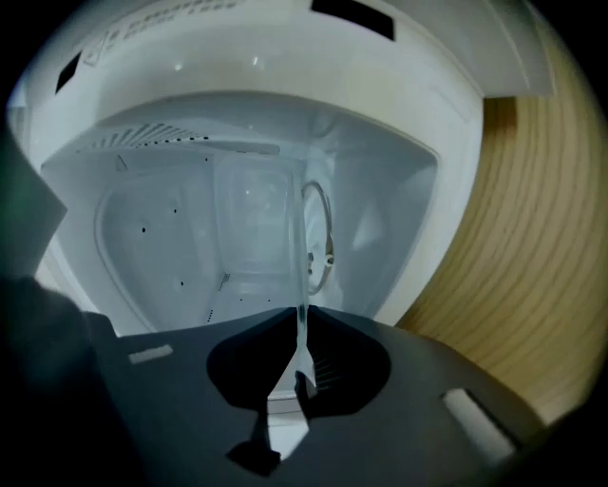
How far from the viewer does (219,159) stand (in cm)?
19.4

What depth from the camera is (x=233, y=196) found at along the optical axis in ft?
0.745

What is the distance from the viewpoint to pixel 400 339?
0.054 metres

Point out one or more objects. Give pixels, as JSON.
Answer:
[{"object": "glass plate", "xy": [304, 275]}]

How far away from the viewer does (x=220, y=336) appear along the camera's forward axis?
5.4cm

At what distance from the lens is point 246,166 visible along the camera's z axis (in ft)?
0.679

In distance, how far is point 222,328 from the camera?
0.061m

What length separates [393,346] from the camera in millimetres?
49

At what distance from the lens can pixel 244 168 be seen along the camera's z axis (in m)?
0.208
